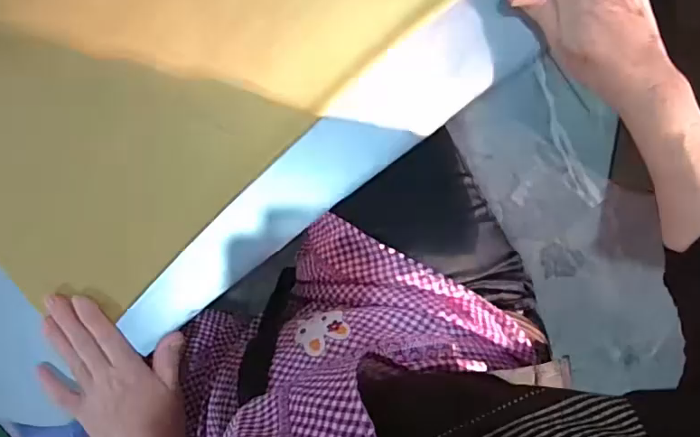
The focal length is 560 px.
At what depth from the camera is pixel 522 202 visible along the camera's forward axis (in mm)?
883

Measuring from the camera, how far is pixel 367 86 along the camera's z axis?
37.1cm

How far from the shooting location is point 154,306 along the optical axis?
40.4 centimetres

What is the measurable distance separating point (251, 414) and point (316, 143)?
18.3 centimetres

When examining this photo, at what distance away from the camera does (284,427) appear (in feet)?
0.95

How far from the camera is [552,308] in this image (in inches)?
35.24

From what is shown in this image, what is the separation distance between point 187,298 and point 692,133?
0.38 m

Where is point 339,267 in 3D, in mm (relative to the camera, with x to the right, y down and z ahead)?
(-9, 41, 466)

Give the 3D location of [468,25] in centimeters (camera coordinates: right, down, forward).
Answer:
(8.2, -13.5, 36.5)

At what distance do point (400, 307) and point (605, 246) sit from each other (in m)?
0.62

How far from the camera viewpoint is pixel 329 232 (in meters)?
0.49

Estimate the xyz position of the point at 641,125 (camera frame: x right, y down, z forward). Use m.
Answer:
(0.190, -0.065, 0.326)

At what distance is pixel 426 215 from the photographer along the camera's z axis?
454 mm

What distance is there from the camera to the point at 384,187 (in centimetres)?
46.6

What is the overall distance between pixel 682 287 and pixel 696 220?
5.1cm

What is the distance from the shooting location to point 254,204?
0.39 m
